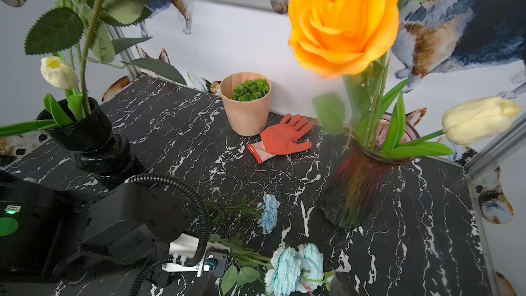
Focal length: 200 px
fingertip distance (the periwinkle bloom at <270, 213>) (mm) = 296
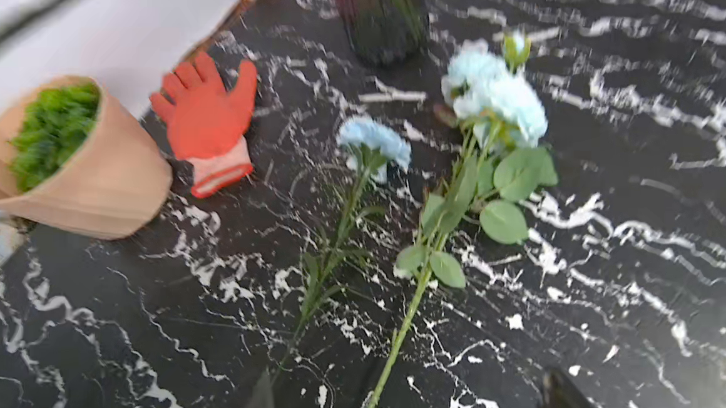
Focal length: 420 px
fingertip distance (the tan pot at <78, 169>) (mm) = 397
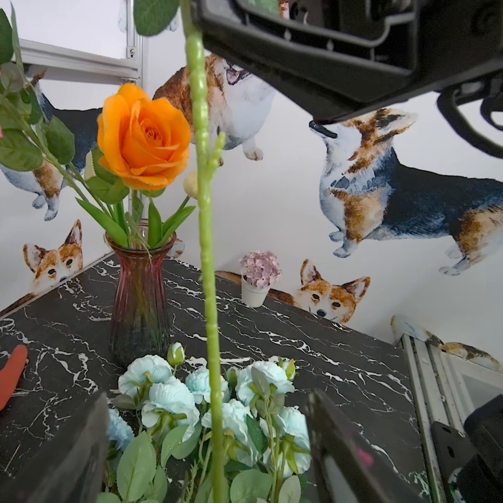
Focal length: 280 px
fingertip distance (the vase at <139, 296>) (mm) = 325
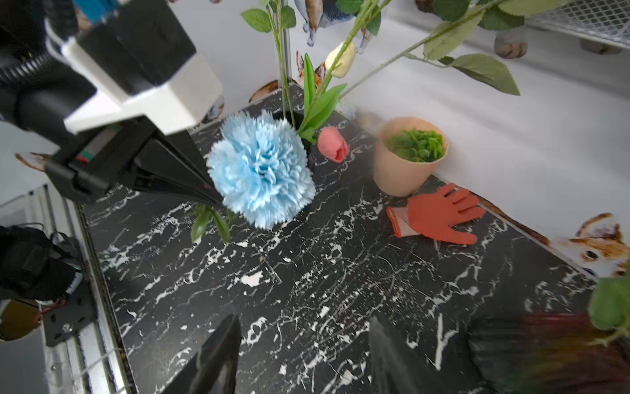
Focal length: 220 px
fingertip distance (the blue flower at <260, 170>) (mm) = 75
